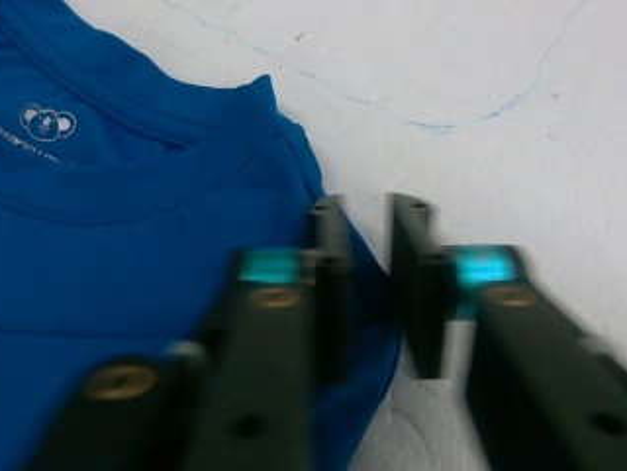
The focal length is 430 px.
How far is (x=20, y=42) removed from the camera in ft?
0.48

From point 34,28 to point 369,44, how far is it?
0.378ft

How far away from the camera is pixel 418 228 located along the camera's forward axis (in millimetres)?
83

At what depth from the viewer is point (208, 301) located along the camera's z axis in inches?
3.77

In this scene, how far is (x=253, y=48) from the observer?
0.482ft

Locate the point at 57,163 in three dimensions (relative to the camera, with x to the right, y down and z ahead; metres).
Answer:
(-0.072, -0.020, 0.122)

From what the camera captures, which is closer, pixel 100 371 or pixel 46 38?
pixel 100 371

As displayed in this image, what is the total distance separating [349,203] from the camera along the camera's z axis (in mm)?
121

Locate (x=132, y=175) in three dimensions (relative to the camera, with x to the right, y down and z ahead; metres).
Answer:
(-0.050, -0.016, 0.118)

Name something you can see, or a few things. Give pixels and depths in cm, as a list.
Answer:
- white mat [545, 126]: 12.8 cm
- T-shirt [102, 244]: 11.3 cm

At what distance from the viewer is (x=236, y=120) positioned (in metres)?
0.10

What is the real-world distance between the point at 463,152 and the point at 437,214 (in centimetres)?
2.3

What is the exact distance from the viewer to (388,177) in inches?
4.85

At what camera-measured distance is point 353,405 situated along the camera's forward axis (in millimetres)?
85

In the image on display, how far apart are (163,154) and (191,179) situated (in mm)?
16

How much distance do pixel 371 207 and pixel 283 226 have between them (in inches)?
1.25

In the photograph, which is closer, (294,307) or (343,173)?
(294,307)

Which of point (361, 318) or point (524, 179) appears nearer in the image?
point (361, 318)
